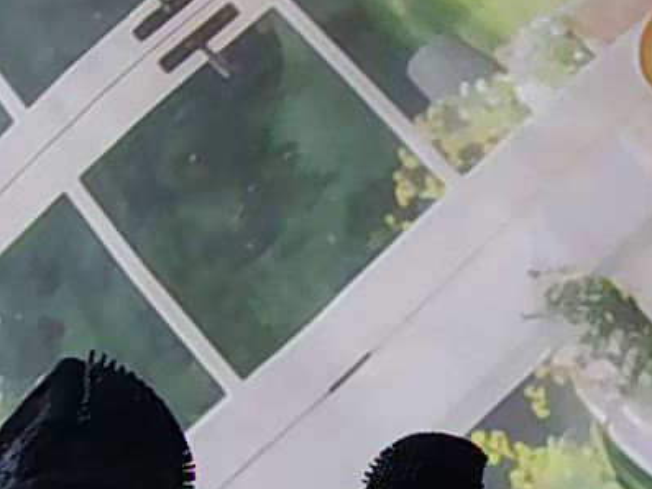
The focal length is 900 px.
Measured in 3D, the distance from pixel [201, 92] to pixel [219, 143] is 5.1 cm.
Pixel [48, 97] sits 77.3 cm from the camera.
Relative to the camera, pixel [201, 92] sits at a depth of 72.0 cm.
Comparing how far pixel [513, 351] and pixel [219, 143] are from the camera, the nearer is pixel [513, 351].
The distance between the lens and pixel [211, 484] is 61.8 cm.
Straight-line distance, pixel [482, 10] to pixel [513, 351]: 25.5 cm.
The distance between the camera and pixel [482, 10] comes out to 65.6 cm.
The depth of pixel [169, 291] is 66.7 cm.
